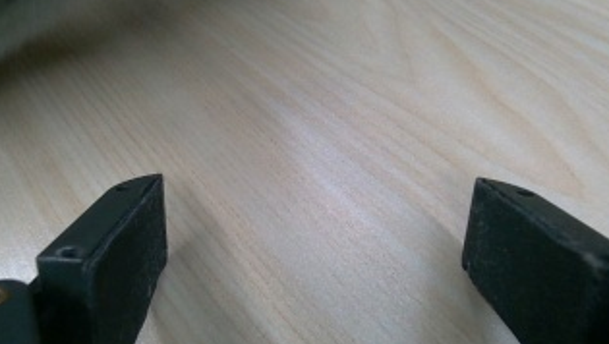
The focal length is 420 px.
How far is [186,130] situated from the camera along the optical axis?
122 millimetres

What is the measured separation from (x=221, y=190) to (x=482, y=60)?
0.315ft

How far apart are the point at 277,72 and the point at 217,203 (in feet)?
0.16

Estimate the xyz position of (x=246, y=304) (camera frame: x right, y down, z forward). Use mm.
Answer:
(-14, 32, 100)

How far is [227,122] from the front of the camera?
12.4cm

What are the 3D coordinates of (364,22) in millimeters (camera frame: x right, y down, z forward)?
(21, -52, 148)

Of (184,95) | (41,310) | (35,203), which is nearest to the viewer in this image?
(41,310)

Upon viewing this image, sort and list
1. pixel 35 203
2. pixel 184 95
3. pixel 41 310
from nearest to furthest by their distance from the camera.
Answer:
pixel 41 310 → pixel 35 203 → pixel 184 95

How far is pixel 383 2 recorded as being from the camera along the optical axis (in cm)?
15.3

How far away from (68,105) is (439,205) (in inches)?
4.46

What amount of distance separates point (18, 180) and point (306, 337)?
0.09 metres

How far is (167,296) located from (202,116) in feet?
0.17

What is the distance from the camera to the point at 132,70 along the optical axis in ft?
0.43

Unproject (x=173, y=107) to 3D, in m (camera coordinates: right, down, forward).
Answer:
(-0.040, -0.020, 0.126)

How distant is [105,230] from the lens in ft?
0.21

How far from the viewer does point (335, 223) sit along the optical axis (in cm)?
11.2

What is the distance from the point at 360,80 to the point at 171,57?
6.2cm

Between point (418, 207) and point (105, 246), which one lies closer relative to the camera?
point (105, 246)

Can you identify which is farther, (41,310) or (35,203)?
(35,203)

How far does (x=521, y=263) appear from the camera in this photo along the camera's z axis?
0.257 ft

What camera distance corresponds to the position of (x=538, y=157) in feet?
0.41

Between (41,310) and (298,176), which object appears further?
(298,176)

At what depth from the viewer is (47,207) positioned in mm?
108
